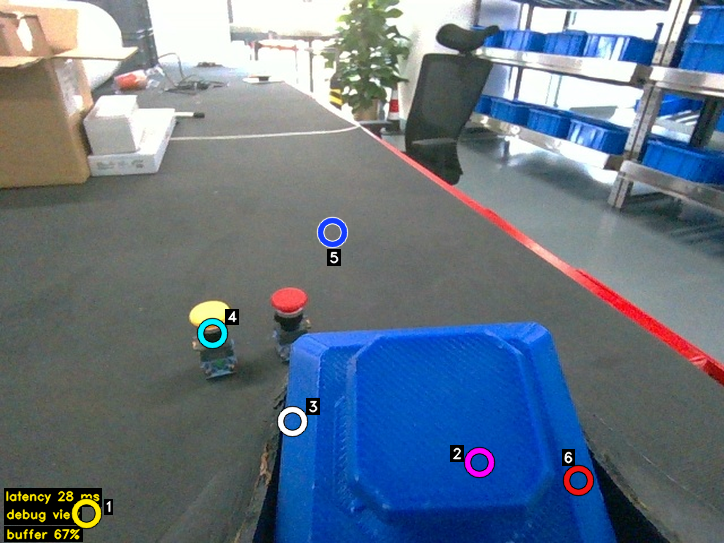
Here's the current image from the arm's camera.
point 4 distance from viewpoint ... 45.7 cm
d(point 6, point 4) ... 43.6 cm
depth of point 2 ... 6.4 cm
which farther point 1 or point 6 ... point 1
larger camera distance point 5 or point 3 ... point 5
